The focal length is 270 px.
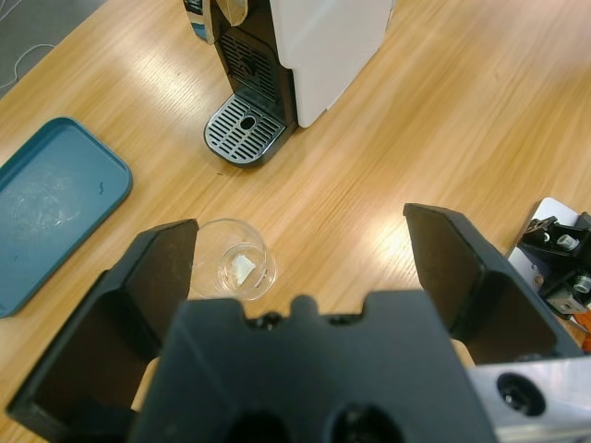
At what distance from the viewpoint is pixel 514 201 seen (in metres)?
0.314

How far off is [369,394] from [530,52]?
52.4 cm

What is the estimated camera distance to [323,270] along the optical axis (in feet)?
1.008

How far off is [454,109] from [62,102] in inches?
21.25

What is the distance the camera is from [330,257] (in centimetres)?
31.1

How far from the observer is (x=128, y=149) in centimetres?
35.9

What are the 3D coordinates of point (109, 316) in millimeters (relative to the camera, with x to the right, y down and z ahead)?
(-51, 20, 72)

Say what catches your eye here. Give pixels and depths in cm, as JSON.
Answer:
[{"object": "tumbler", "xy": [235, 260], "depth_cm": 31.5}]

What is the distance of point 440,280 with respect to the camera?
9.4 cm

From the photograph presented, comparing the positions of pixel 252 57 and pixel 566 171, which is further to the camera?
pixel 566 171

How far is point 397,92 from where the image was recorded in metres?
0.358

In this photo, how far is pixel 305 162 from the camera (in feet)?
1.119

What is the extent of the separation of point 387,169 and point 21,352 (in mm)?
475

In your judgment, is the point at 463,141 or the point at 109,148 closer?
the point at 463,141

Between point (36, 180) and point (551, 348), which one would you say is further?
point (36, 180)

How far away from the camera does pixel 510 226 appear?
30.8 cm

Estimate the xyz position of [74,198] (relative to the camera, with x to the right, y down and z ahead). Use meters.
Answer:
(-0.287, -0.051, 0.344)

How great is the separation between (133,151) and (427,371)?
41.8cm
